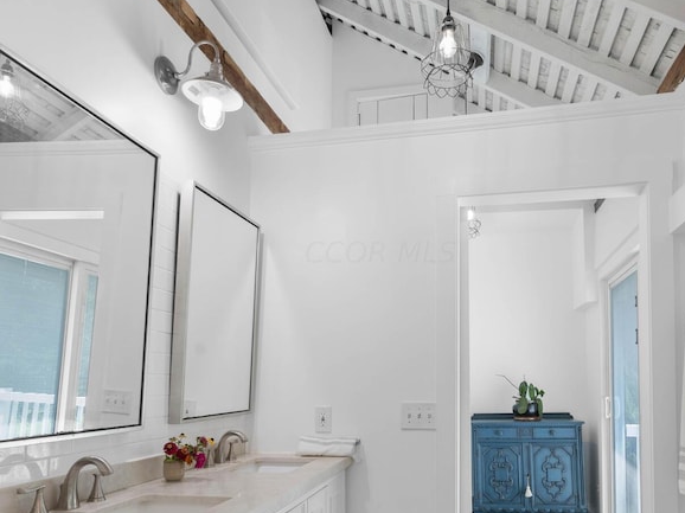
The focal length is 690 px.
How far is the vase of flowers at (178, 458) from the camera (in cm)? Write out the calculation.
Edge pixels: (179, 434), (178, 482)
Physical size ≈ 17.2 cm
Size in pixels = √((179 - 178)² + (482 - 434)²) = 48 px
Distance from the camera = focal length · physical size / size in pixels = 690 · 17.2 / 48 = 247.2 cm
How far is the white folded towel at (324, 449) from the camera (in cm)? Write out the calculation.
Edge pixels: (297, 445), (360, 449)
Physical size ≈ 28.5 cm
Size in pixels = √((360 - 297)² + (449 - 445)²) = 63 px
Distance from the camera = focal length · physical size / size in pixels = 690 · 28.5 / 63 = 312.1 cm
